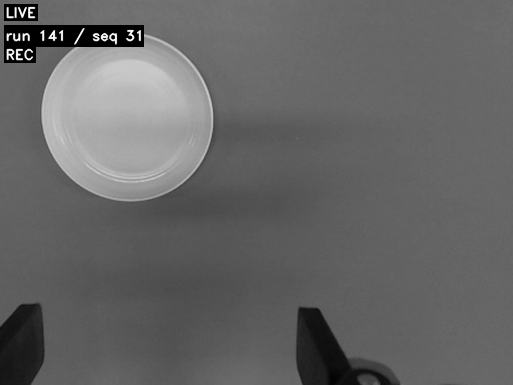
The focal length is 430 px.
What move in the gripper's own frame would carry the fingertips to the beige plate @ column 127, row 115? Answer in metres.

Travel 0.076 m to the left, 0.070 m up and 0.369 m forward.

